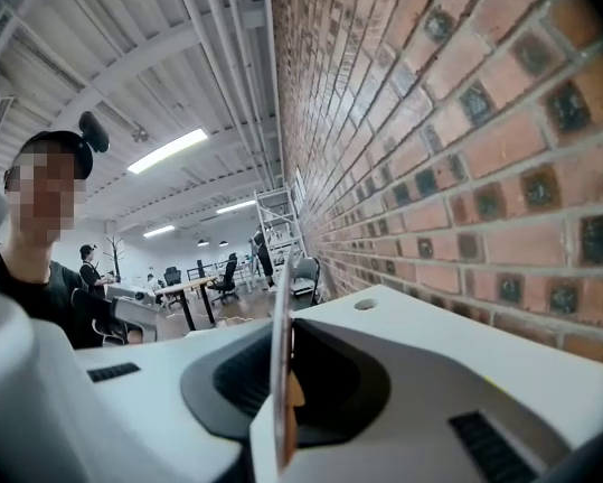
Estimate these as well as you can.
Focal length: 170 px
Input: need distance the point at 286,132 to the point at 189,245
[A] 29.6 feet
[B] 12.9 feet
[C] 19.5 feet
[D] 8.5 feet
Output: B
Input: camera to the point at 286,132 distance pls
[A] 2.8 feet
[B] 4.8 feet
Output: B
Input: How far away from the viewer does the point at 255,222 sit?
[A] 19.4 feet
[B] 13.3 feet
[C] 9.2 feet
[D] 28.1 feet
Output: B
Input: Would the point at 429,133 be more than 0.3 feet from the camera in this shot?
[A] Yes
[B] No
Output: A
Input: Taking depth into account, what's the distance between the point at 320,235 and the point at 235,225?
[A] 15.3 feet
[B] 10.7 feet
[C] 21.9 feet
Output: B
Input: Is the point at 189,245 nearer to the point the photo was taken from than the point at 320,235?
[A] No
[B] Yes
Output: A
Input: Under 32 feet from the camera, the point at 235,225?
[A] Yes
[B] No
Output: A
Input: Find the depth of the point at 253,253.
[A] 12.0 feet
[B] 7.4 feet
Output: A
